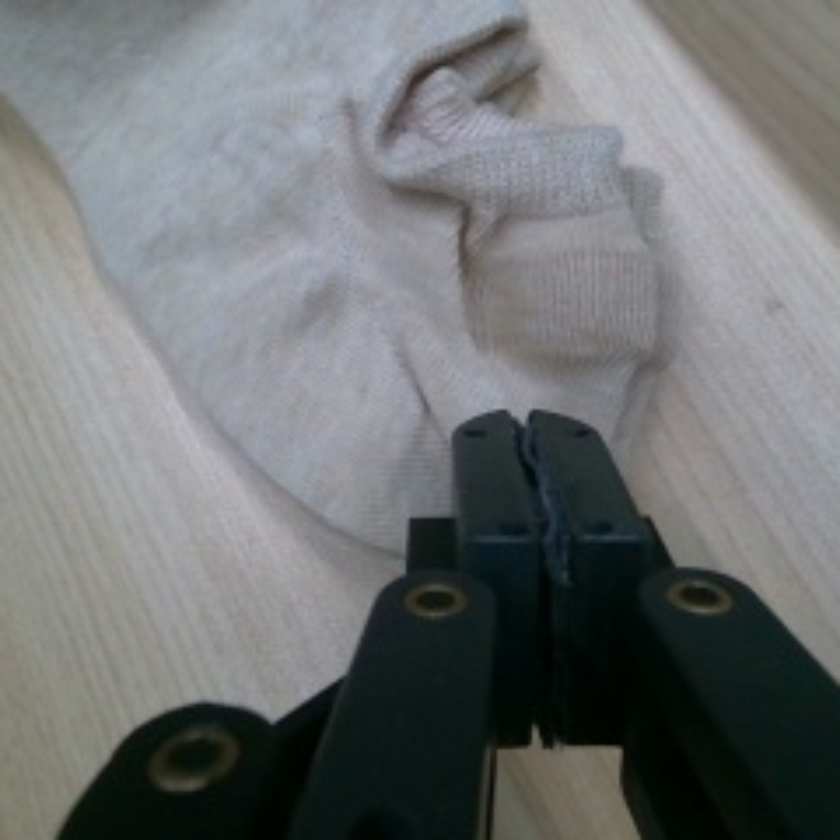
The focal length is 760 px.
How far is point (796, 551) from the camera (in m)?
0.118
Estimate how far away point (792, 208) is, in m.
0.131
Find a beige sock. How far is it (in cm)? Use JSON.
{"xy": [376, 243], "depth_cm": 12.1}
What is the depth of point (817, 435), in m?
0.121
